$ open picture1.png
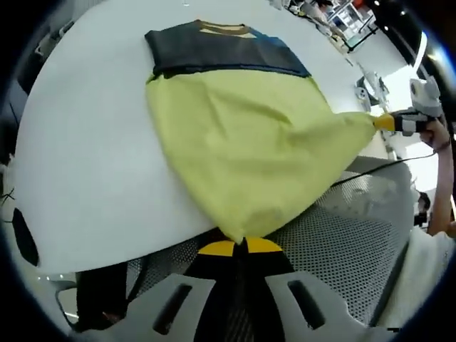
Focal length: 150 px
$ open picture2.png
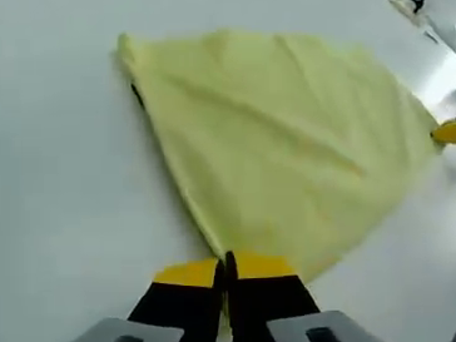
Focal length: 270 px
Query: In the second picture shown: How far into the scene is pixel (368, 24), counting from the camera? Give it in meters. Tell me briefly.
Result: Around 0.481 m.
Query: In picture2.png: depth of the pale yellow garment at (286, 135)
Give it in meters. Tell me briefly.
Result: Estimated at 0.184 m.
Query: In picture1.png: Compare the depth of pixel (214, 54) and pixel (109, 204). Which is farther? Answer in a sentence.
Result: Pixel (214, 54) is deeper.
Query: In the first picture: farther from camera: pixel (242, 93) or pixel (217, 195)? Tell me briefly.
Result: Farther: pixel (242, 93)
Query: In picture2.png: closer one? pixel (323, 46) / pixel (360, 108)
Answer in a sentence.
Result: Pixel (360, 108) sits closer.
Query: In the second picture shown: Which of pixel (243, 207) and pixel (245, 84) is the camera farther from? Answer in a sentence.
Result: Pixel (245, 84) is further.
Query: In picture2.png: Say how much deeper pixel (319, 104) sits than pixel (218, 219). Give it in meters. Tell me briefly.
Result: About 0.075 m.
